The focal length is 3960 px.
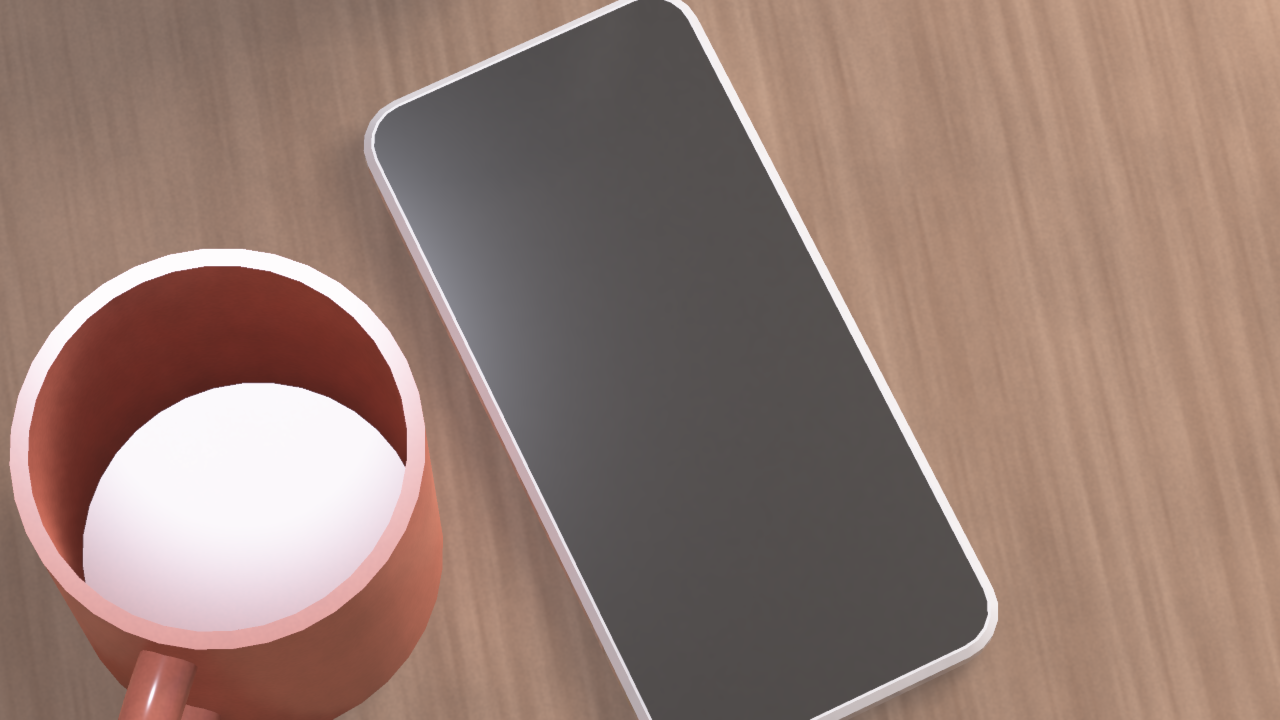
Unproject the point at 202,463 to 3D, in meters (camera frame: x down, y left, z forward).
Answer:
(0.019, 0.080, 0.729)

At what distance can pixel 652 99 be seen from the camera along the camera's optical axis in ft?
2.444

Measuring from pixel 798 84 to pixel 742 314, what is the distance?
0.050m

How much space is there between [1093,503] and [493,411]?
0.112m

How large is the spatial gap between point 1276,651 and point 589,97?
164mm

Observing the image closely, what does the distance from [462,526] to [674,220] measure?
6.9 centimetres

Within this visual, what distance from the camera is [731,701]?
71.3 centimetres

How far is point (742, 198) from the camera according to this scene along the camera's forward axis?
29.12 inches

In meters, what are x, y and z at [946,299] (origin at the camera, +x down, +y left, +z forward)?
(-0.011, -0.057, 0.743)

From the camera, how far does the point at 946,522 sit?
72.3 centimetres

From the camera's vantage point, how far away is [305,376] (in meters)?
0.724

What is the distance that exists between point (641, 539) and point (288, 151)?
102mm

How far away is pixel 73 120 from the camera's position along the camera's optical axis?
0.752 meters

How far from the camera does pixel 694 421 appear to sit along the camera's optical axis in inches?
28.64

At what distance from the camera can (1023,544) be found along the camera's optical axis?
2.395 feet

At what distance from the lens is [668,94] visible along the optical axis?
74.5cm

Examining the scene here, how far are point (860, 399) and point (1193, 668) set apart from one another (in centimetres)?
7.8

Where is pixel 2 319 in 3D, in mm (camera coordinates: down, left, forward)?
(-8, 119, 740)
